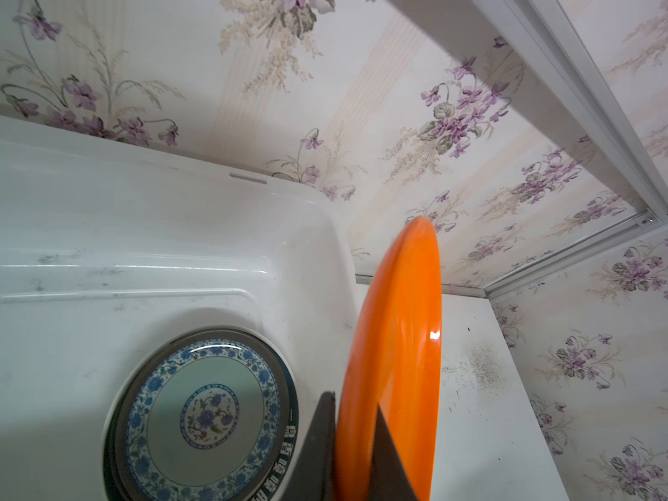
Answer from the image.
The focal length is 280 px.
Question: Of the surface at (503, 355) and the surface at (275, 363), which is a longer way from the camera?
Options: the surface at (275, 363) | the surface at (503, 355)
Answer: the surface at (503, 355)

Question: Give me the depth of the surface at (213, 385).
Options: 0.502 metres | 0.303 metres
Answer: 0.303 metres

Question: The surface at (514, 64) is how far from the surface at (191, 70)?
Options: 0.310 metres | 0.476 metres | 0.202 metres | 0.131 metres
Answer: 0.310 metres

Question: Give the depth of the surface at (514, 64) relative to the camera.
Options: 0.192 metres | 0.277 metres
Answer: 0.277 metres

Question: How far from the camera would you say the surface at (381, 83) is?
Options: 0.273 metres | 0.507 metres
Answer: 0.273 metres

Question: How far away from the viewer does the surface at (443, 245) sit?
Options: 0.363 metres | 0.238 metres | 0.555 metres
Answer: 0.555 metres

